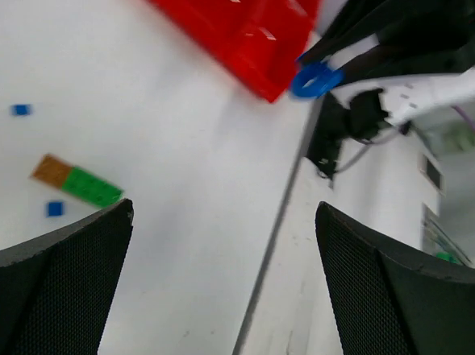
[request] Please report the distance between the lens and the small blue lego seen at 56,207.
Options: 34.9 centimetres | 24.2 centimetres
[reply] 34.9 centimetres
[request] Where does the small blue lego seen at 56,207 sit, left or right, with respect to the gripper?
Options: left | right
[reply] left
